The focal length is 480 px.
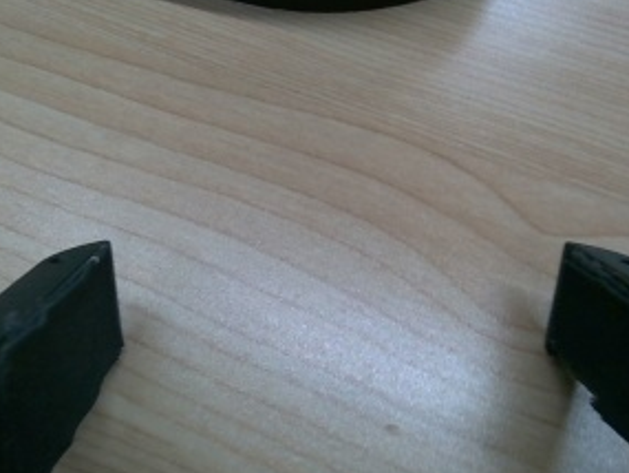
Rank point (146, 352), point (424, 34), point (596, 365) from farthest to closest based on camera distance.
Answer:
point (424, 34), point (146, 352), point (596, 365)

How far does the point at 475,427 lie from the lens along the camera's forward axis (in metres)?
0.095

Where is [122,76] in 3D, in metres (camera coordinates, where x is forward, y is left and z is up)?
(0.131, 0.054, 0.045)

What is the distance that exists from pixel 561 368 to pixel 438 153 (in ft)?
0.185

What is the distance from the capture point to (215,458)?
9.0 cm

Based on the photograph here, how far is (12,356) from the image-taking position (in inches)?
2.20

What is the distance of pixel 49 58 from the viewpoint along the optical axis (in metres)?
0.133

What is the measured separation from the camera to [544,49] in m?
0.141

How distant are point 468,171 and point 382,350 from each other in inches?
2.00

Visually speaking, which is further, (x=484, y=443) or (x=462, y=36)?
(x=462, y=36)

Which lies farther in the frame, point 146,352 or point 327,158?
point 327,158

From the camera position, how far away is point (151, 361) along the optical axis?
0.097m

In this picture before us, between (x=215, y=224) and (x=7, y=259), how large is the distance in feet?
0.156

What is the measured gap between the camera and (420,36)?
0.464 feet

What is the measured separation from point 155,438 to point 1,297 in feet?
0.138

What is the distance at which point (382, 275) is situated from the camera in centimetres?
10.8

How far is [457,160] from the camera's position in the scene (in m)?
0.123

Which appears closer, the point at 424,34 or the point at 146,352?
the point at 146,352

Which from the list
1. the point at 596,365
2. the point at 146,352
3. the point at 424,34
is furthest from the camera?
the point at 424,34

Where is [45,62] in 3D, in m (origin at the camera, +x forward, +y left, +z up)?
(0.132, 0.077, 0.049)

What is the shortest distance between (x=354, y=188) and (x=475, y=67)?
0.054 meters

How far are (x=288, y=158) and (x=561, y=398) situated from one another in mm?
80

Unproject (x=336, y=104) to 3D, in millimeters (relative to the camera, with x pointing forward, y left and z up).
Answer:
(129, -6, 35)
